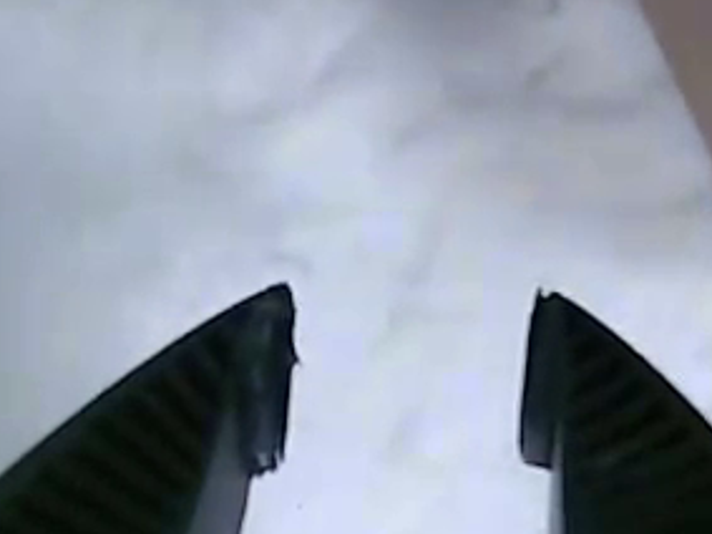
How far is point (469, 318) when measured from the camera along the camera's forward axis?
17.7cm

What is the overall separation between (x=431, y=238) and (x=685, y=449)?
2.76 inches

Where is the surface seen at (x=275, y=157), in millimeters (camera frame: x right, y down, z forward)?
(-12, -16, 168)

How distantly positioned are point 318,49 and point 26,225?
5.0 cm

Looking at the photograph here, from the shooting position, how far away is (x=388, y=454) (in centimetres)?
18.3

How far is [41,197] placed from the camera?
168 millimetres

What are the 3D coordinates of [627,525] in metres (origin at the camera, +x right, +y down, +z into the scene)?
(0.024, 0.022, 0.099)

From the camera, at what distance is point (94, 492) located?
0.338 ft

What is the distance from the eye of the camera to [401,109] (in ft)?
0.546

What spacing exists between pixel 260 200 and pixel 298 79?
0.019 m

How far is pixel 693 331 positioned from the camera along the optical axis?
0.591 ft

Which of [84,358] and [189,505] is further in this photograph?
[84,358]

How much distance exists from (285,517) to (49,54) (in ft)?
0.266

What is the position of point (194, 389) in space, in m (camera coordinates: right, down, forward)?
(-0.017, 0.013, 0.119)

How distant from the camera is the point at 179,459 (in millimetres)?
108

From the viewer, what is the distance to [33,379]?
0.176 metres

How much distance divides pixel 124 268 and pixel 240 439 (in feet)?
0.185

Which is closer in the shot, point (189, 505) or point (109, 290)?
point (189, 505)

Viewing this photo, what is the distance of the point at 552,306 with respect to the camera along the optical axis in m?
0.135

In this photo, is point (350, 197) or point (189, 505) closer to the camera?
point (189, 505)
